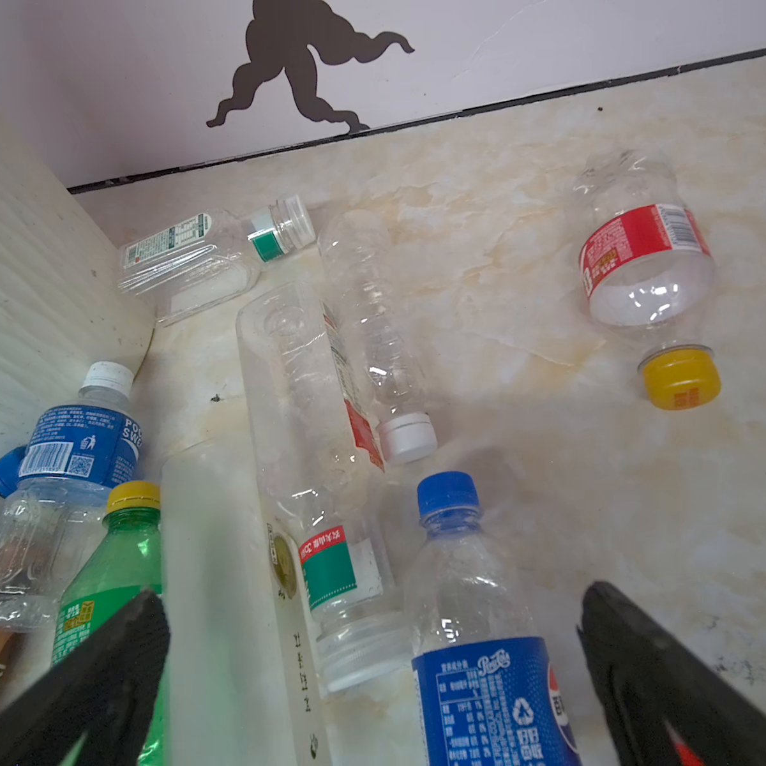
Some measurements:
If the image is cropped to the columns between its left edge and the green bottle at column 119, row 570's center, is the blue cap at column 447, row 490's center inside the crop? No
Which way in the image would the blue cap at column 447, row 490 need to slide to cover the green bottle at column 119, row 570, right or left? Left
